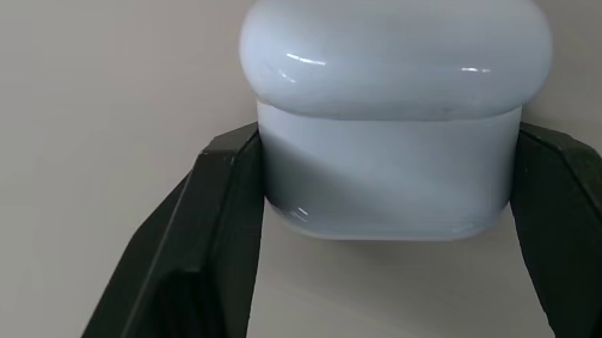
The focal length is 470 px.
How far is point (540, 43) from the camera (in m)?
0.07
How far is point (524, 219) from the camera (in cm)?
8.6
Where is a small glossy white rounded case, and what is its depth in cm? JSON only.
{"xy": [395, 117], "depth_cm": 7.9}
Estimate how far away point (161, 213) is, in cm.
6.8
